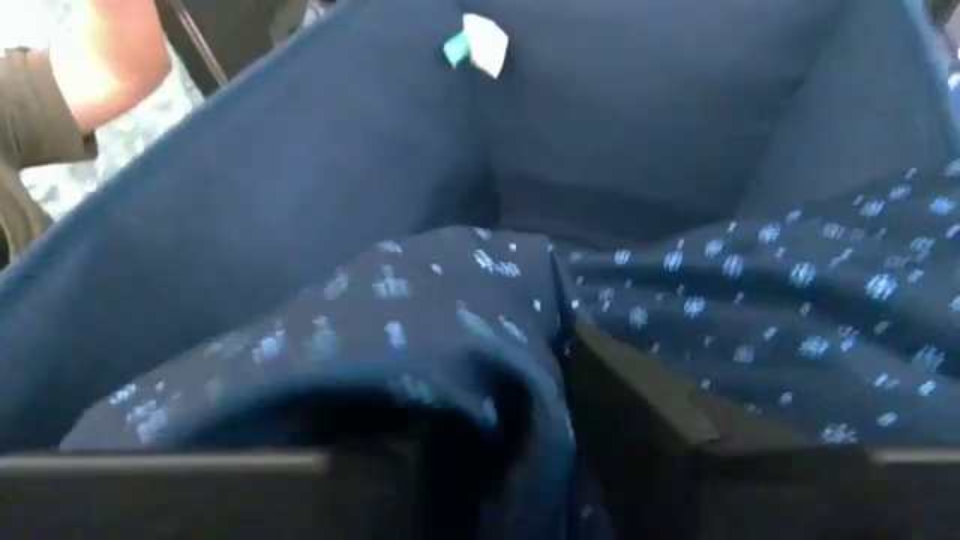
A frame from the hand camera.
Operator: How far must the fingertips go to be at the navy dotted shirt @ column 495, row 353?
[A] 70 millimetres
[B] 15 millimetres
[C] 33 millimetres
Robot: C
